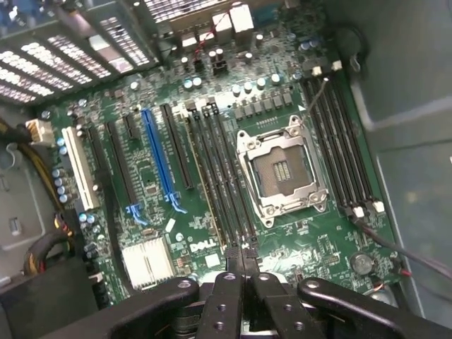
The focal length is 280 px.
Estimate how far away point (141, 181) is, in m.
0.293
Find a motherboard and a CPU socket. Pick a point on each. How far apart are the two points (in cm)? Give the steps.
Motherboard: at (231, 144), depth ≈ 28.9 cm
CPU socket: at (278, 159), depth ≈ 28.5 cm
Offset across the image ≈ 5.1 cm
Depth offset = 28.9 − 28.5 = 0.4 cm
Straight-line distance = √(offset across the image² + depth offset²) = √(5.1² + 0.4²) = 5.1 cm
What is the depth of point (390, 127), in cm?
24.4
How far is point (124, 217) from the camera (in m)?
0.293
